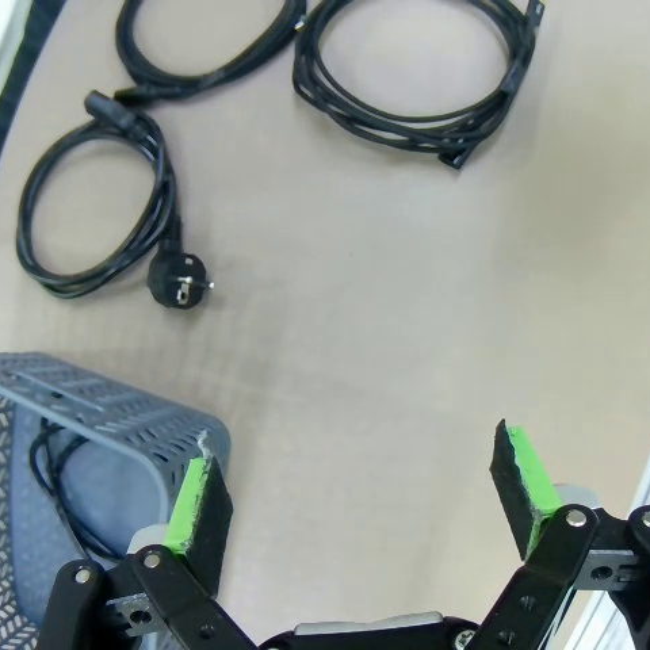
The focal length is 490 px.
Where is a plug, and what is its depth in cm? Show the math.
Position in the image: (178, 280)
Opposite edges: (171, 307), (188, 255)
Size in pixels = √((188 - 171)² + (307 - 255)²) = 55 px
True size ≈ 3.6 cm
Depth = focal length · true size / size in pixels = 490 · 3.6 / 55 = 32.1 cm
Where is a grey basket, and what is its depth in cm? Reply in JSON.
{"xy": [3, 545], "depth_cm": 33.7}
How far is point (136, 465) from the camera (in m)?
0.338
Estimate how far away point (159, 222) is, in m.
0.320
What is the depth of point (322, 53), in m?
0.323
